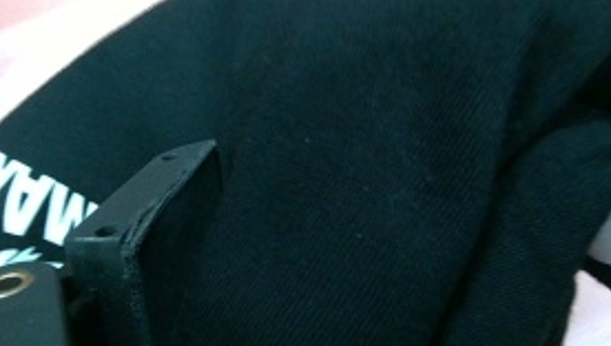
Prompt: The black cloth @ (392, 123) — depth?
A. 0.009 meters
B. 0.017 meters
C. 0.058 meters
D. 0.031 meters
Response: C.

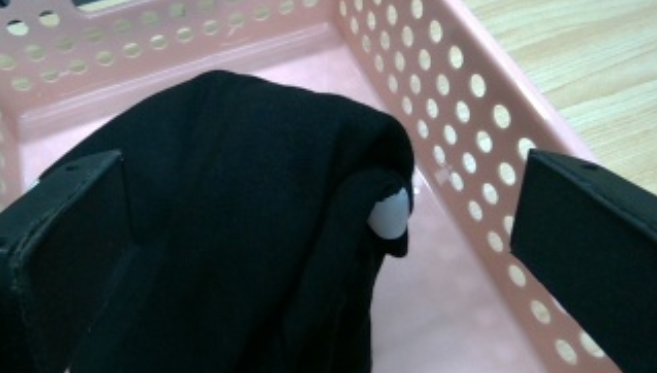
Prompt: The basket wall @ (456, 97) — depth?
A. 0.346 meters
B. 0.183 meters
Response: B.

